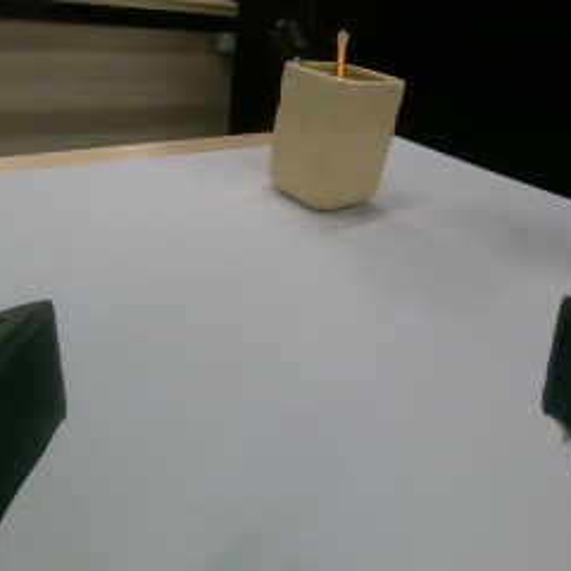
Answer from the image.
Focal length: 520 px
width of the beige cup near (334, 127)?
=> 9.7 cm or so.
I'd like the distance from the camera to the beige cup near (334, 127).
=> Roughly 40.2 cm from the viewpoint.
